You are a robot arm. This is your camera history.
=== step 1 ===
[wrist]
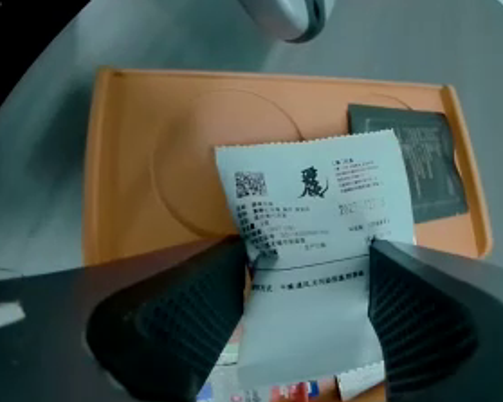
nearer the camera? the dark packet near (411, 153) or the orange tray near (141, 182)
orange tray

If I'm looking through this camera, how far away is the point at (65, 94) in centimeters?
20.1

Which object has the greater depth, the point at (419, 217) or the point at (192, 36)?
point at (192, 36)

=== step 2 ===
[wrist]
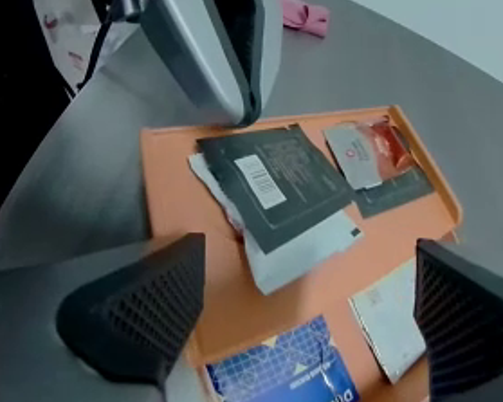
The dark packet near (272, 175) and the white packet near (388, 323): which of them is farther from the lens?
white packet

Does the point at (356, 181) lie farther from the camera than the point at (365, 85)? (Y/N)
N

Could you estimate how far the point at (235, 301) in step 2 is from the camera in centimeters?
15.5

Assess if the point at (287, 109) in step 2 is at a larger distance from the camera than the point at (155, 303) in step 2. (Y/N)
Y

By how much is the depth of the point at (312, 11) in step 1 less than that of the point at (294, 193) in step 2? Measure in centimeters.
8.1

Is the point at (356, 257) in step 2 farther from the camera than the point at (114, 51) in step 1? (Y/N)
N

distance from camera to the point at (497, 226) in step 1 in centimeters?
26.0

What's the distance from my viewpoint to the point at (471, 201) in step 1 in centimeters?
16.0

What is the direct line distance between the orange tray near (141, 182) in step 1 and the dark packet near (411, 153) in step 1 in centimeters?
16.1

